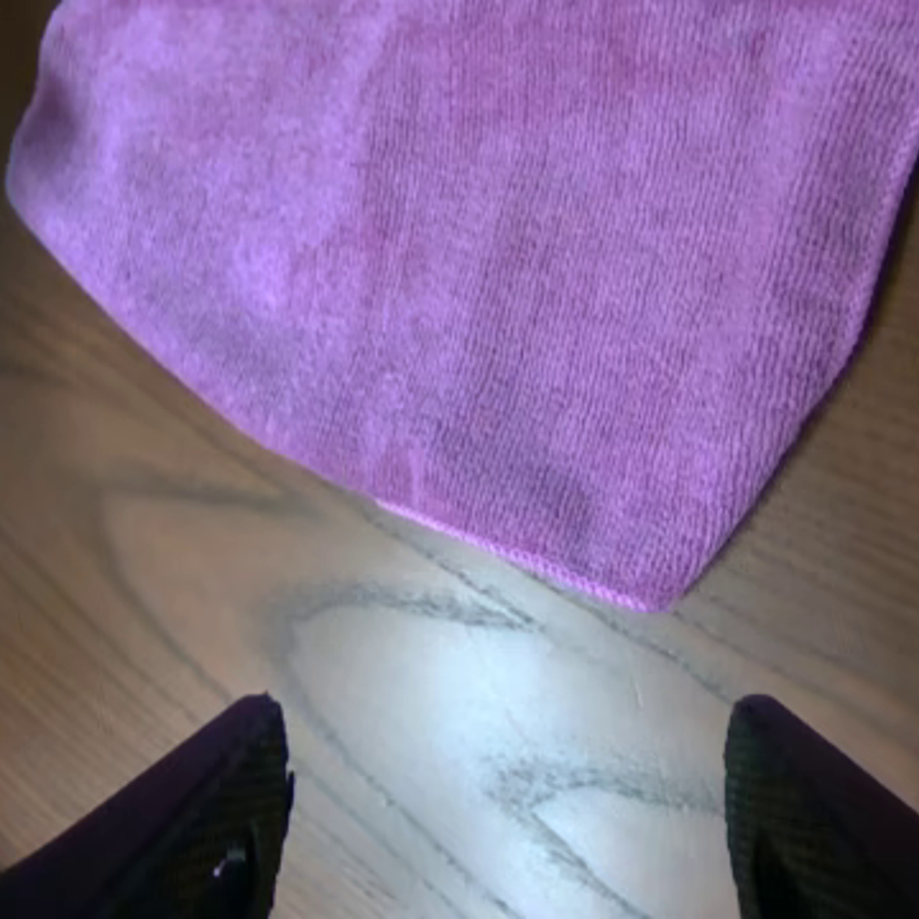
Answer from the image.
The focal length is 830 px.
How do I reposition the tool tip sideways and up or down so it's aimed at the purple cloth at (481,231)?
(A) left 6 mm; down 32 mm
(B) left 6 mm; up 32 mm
(B) left 6 mm; up 32 mm
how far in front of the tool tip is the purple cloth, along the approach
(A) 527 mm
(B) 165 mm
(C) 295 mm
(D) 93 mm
(B) 165 mm
